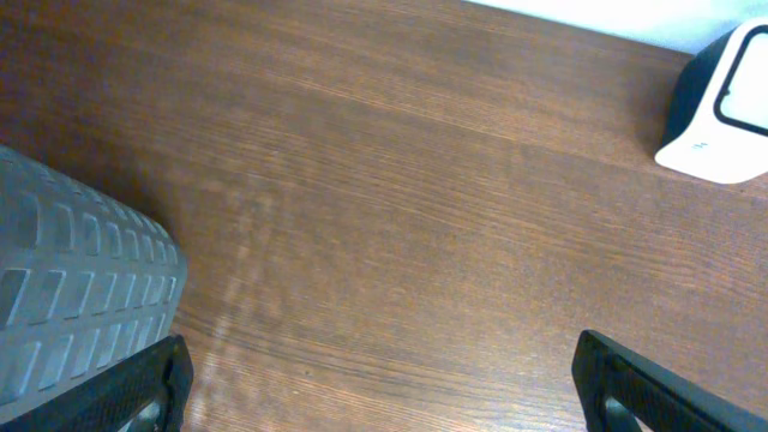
Describe the move, relative to the hand, that would put the fingertips at the scanner at 720,108.
Answer:
Right by 299 millimeters; up by 8 millimeters; forward by 282 millimeters.
You're trying to reach the grey ribbed basket at 72,288. Move left or right?
Answer:
Left.
If the hand keeps moving straight where it points, how far until the fingertips are level with the grey ribbed basket at 72,288?
Answer:
100 millimeters.
